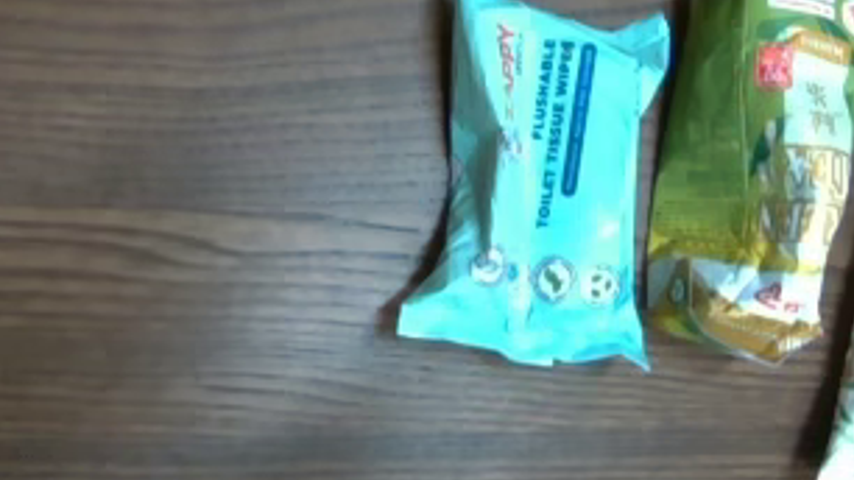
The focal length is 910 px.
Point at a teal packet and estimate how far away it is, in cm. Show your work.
Location: (528, 294)
Opposite edges: (519, 362), (577, 23)
Apparent size = √((577 − 519)² + (362 − 23)²) = 344 px
Actual size ≈ 11.0 cm
Depth = focal length × actual size / apparent size = 910 × 11.0 / 344 = 29.1 cm
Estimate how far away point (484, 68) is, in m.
0.287
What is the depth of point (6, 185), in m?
0.280
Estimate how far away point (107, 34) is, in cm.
29.2
